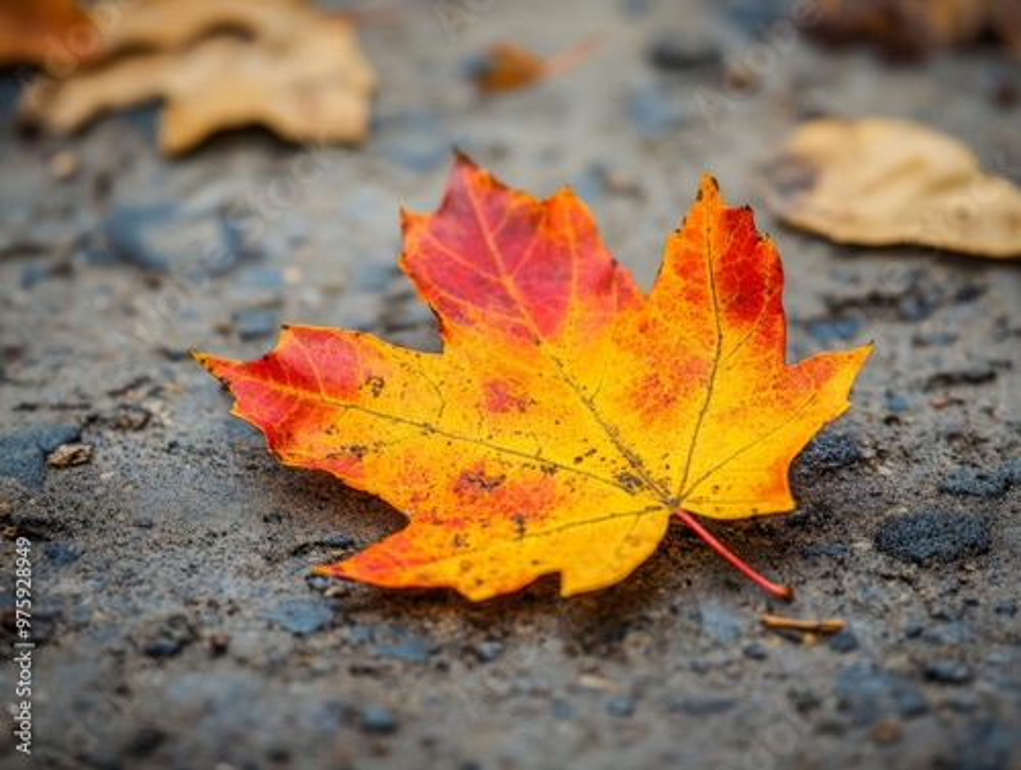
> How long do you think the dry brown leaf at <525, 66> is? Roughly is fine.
3 cm
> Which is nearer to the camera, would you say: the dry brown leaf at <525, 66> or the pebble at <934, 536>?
the pebble
